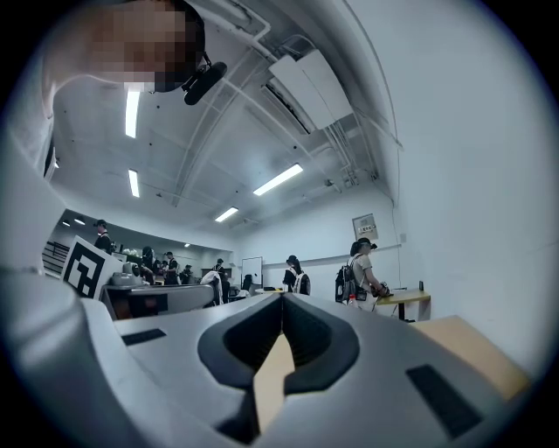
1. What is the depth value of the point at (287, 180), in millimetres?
Approximately 3124 millimetres
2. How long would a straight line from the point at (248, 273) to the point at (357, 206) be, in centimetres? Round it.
Approximately 389 centimetres
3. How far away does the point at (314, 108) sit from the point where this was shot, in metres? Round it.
Approximately 1.24 metres
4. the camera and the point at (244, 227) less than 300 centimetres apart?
No
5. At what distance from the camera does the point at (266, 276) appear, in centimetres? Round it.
Approximately 398 centimetres
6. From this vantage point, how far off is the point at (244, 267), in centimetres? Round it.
Approximately 457 centimetres
